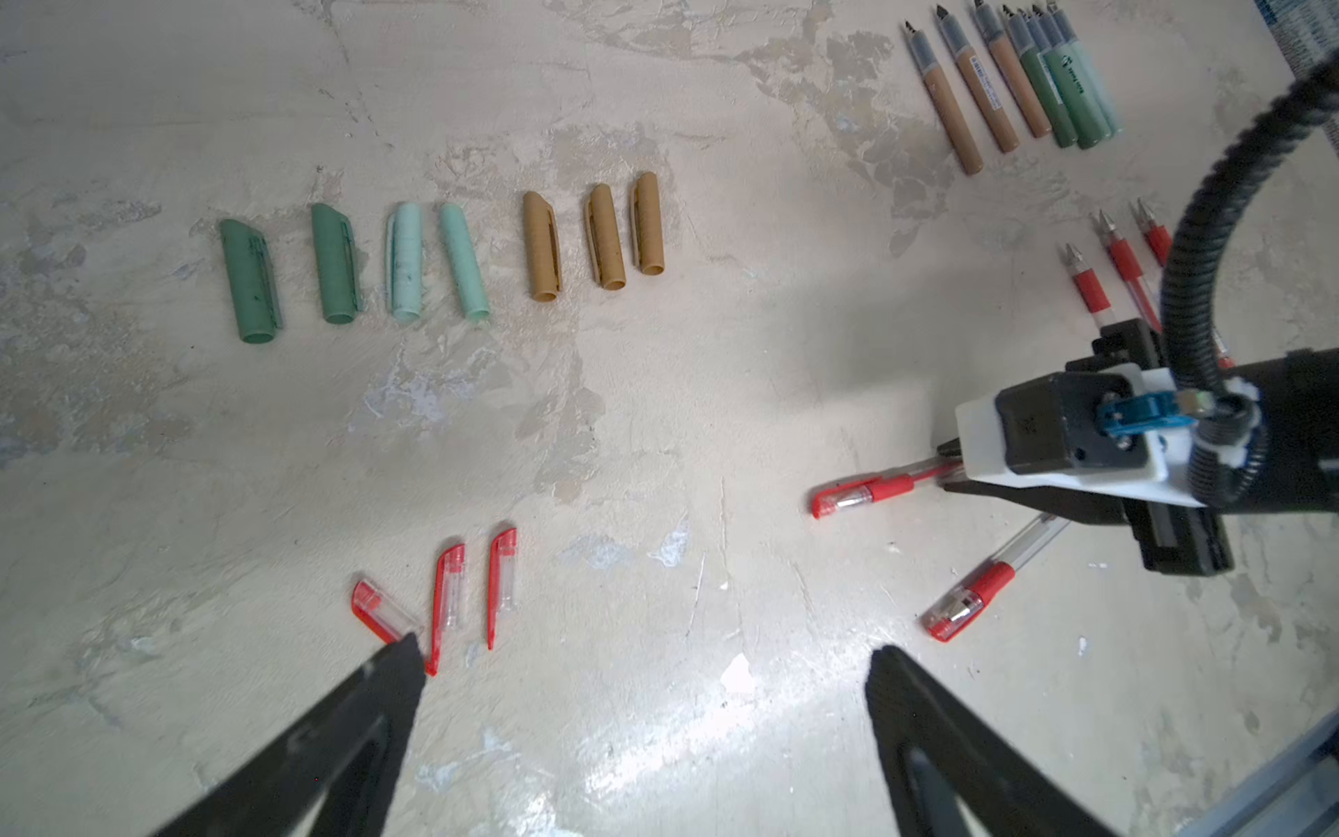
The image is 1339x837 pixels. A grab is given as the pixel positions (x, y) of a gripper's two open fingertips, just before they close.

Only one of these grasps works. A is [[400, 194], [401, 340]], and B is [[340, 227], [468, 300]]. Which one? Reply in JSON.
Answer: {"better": "A", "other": "blocked"}

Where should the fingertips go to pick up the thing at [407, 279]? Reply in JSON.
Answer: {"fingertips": [[406, 345], [411, 189]]}

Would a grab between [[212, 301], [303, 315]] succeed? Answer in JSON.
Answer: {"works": true}

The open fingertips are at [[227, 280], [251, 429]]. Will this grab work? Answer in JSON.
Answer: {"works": false, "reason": "finger_hits_object"}

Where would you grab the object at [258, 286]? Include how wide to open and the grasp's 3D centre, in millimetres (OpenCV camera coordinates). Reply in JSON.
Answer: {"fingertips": [[212, 292], [297, 276]], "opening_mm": 37, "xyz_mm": [-192, -56, 232]}

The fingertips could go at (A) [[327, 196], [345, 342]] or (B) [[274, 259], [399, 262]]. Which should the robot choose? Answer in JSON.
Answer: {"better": "A", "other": "blocked"}

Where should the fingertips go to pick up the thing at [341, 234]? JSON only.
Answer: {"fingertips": [[296, 271], [378, 264]]}

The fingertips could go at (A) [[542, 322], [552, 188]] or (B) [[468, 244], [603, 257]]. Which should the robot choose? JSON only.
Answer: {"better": "A", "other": "blocked"}

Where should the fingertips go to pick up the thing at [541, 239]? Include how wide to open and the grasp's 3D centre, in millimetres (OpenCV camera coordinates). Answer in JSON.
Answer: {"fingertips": [[534, 182], [549, 323]], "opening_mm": 81, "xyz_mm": [-57, -81, 266]}

